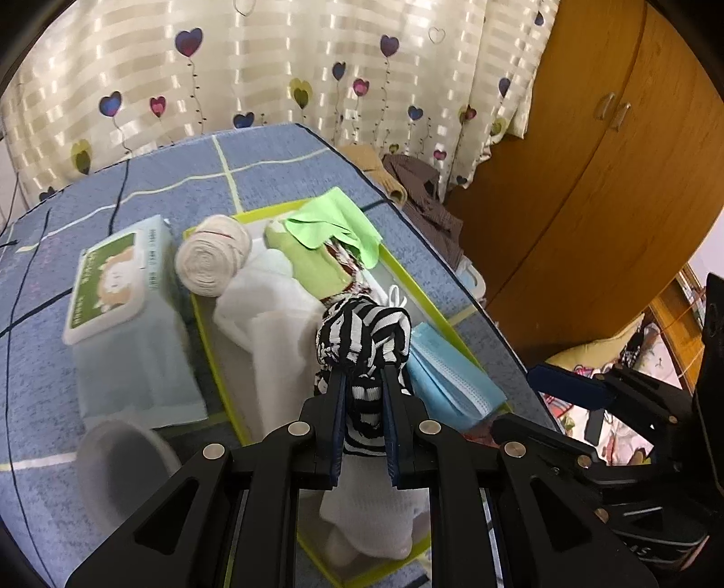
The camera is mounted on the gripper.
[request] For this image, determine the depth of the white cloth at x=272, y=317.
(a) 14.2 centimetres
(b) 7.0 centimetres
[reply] (a)
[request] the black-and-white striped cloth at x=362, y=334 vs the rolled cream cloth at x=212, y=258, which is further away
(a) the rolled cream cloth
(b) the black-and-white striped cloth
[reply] (a)
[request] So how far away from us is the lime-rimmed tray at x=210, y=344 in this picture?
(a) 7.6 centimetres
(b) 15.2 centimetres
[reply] (b)
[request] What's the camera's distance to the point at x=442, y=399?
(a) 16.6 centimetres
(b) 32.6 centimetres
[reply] (a)
